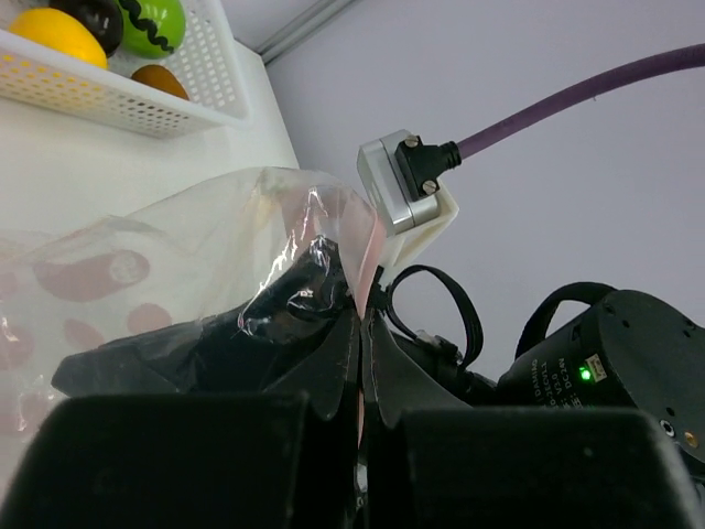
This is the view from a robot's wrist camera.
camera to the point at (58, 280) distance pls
About 31 cm

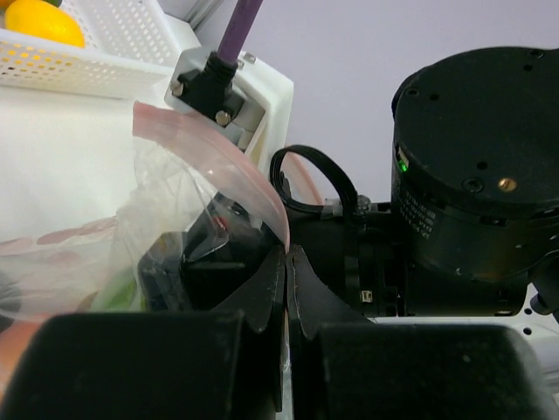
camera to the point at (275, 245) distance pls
About 15 cm

